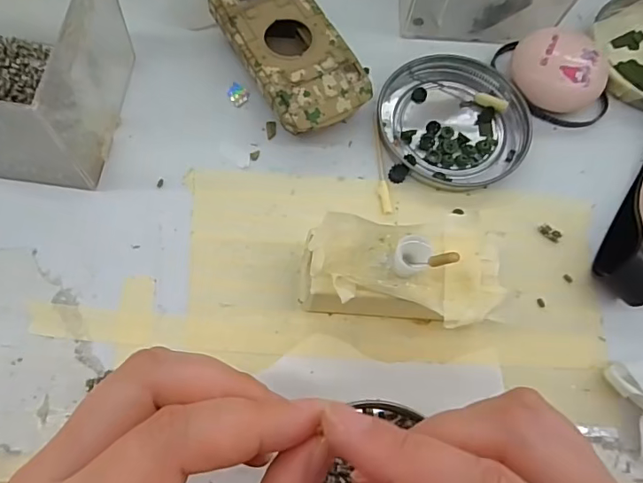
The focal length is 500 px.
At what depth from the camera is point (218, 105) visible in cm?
26.7

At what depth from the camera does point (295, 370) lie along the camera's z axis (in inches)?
8.59

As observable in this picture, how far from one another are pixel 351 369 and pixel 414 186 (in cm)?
9.9

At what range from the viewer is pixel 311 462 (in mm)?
135

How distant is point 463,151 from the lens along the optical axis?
0.27 m

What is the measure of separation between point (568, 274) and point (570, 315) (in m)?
0.02

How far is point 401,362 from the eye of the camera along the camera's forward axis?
0.23m

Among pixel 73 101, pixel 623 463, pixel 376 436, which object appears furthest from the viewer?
pixel 73 101

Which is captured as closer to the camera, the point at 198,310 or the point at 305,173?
the point at 198,310

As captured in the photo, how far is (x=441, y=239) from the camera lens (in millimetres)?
215

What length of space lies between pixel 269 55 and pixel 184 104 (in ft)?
0.18

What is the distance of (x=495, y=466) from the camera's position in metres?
0.12

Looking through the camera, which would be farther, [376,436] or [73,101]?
[73,101]

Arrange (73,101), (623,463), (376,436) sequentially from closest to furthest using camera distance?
1. (376,436)
2. (623,463)
3. (73,101)

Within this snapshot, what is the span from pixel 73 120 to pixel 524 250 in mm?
237

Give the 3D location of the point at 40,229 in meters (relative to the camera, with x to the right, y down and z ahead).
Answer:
(-0.137, -0.006, 0.232)

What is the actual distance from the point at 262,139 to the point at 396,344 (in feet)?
0.41

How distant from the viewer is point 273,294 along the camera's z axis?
23.2 cm

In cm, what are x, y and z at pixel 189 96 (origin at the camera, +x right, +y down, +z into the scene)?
(-7.3, -8.0, 26.8)

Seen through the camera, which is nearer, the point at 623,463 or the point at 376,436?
the point at 376,436

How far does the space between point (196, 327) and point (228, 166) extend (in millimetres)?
84

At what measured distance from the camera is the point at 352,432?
0.416 feet

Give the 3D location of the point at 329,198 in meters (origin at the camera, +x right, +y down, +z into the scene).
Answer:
(0.004, -0.022, 0.251)
